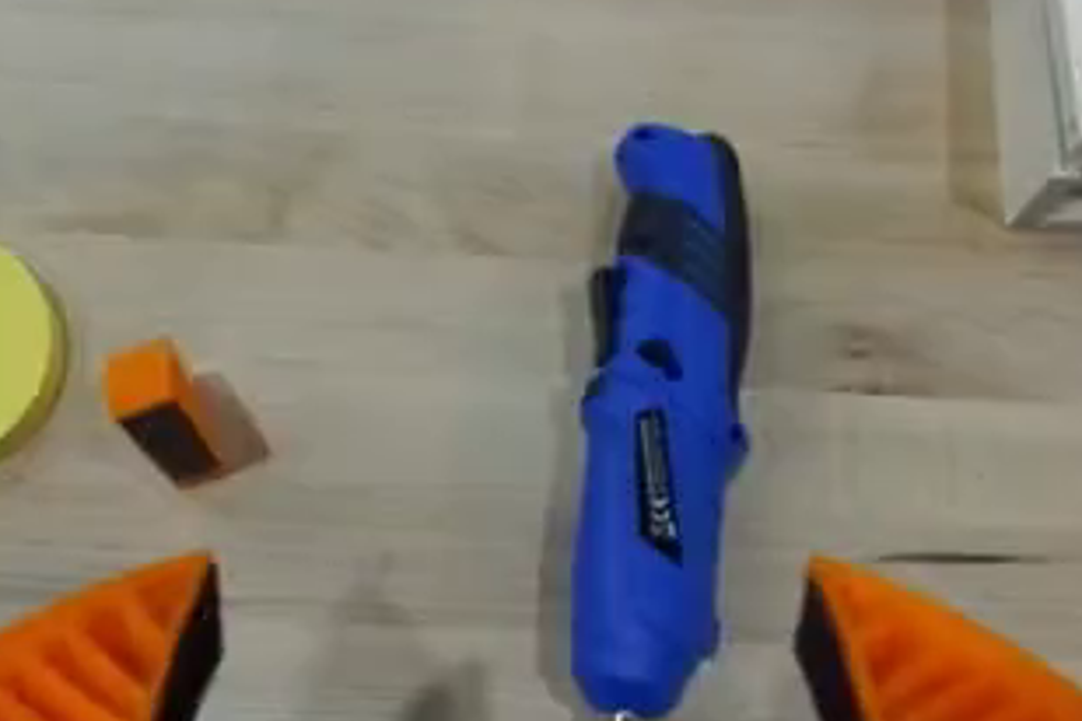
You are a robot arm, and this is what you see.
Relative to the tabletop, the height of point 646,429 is 42 millimeters.
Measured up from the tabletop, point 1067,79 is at 56 millimeters.
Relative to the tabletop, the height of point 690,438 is 40 millimeters.
